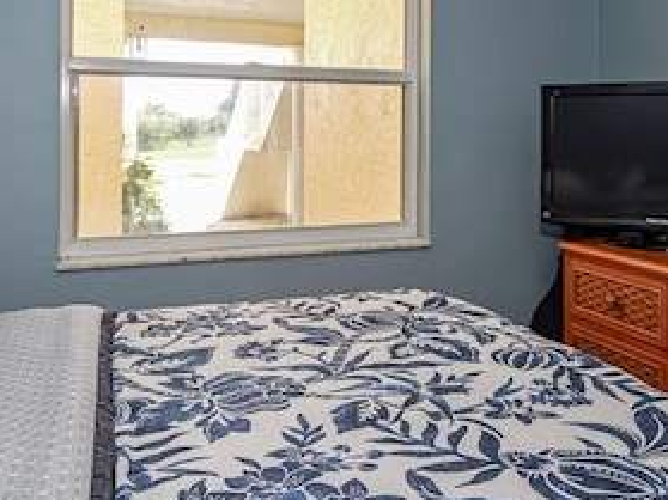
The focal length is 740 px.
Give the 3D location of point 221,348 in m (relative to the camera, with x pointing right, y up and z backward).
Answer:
(-0.24, -0.21, -1.73)

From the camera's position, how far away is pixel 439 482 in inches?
42.6

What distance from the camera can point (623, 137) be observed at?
269cm

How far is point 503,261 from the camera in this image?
3.31 meters

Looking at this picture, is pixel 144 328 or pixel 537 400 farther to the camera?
pixel 144 328

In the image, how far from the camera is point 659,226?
262 cm

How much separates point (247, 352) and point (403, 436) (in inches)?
21.6

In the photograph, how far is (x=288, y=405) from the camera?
138 cm

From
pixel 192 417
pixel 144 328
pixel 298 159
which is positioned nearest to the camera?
pixel 192 417

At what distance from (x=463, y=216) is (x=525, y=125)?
51 centimetres

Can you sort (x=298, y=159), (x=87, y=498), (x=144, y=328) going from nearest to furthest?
1. (x=87, y=498)
2. (x=144, y=328)
3. (x=298, y=159)

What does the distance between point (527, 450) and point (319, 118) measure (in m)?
2.15

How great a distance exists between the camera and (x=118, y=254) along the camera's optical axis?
2.82 metres

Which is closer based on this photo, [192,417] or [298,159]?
[192,417]

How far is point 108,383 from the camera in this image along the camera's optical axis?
152 cm

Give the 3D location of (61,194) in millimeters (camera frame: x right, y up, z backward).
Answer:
(-934, 209, -2691)

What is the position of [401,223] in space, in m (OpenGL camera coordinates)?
(0.30, 0.12, -3.20)

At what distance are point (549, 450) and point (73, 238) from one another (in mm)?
2088

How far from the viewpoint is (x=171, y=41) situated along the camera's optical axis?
112 inches

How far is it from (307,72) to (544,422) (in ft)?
6.69

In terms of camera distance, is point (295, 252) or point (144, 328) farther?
point (295, 252)

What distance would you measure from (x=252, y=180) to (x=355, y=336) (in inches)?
54.6

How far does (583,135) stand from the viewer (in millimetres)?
2801
